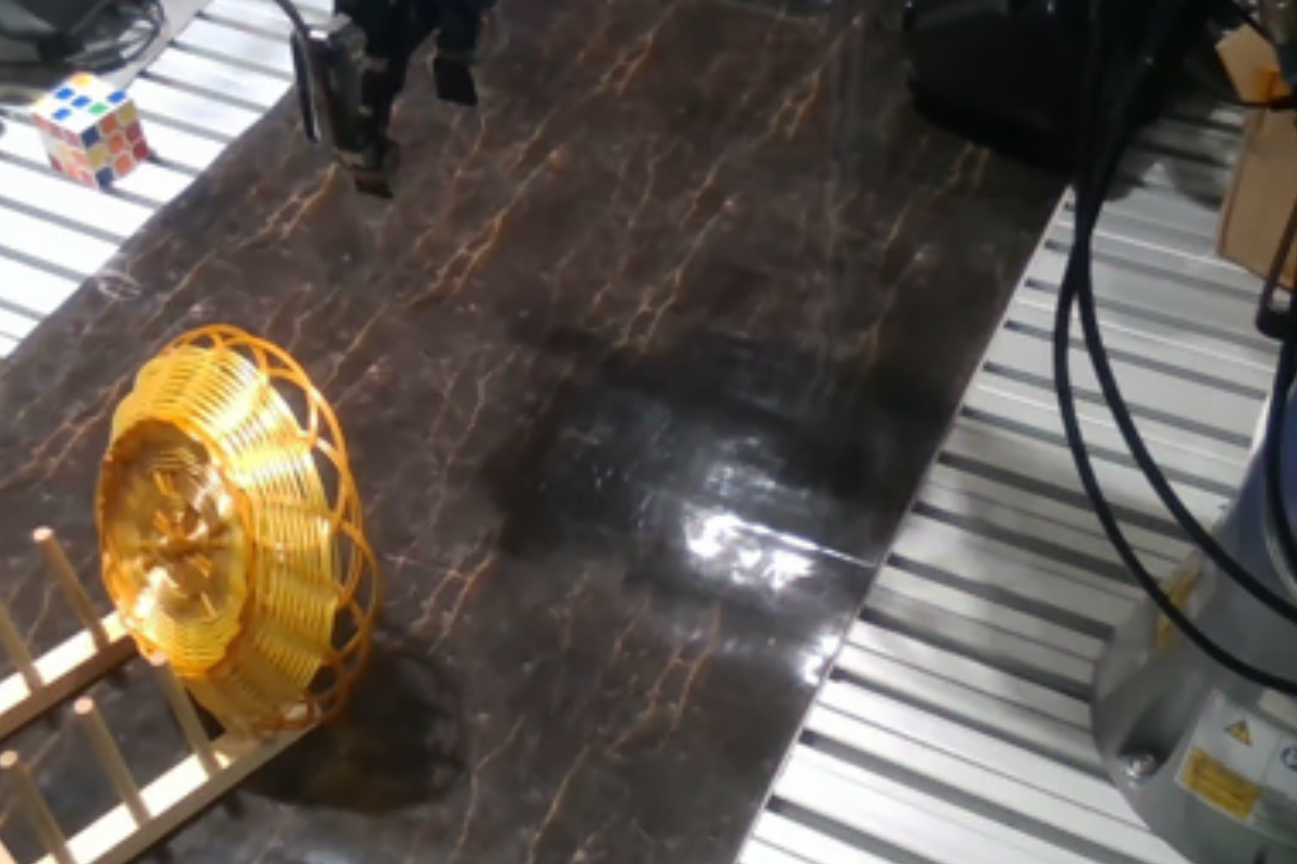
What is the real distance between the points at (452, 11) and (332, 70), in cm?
9.3
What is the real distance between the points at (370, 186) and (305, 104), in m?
0.060
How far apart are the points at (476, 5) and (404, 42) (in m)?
0.085
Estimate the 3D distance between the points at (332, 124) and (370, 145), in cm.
2.8
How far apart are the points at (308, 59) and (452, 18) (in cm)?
10.0
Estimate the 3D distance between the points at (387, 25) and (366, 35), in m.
0.015
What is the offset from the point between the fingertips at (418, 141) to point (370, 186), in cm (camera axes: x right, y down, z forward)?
-1.8, 3.1, -4.2
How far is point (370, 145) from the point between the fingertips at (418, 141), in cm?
5.9
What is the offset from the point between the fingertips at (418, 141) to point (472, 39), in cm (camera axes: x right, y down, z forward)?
2.9, -5.5, 0.2
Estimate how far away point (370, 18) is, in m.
0.733
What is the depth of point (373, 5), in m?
0.731
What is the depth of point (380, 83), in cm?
75.5
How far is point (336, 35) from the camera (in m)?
0.716
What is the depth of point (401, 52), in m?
0.754
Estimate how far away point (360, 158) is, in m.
0.776
